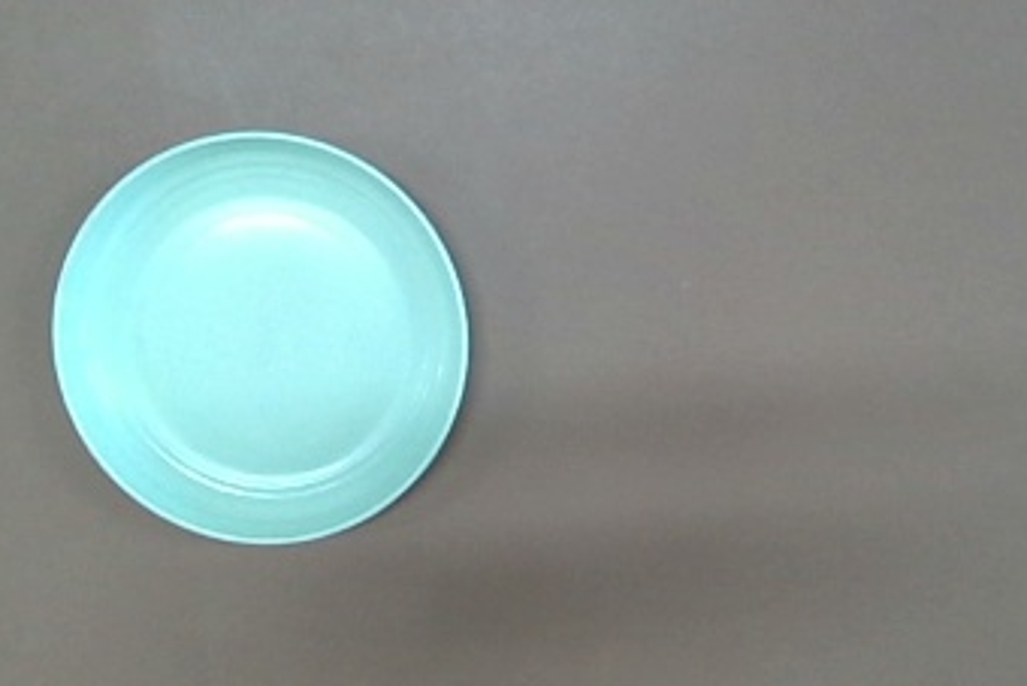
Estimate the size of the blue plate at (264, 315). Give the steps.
True size ≈ 19.7 cm
Opposite edges: (55, 338), (466, 338)
Size in pixels = 466 − 55 = 411 px
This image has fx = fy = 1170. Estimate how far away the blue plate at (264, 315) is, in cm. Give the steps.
Distance from the camera = focal length × true size / size in pixels = 1170 × 19.7 / 411 = 56.1 cm
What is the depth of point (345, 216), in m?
0.565
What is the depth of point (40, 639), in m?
0.607
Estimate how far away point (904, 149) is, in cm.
55.9
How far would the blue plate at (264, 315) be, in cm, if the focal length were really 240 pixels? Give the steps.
Distance from the camera = focal length × true size / size in pixels = 240 × 19.7 / 411 = 11.5 cm
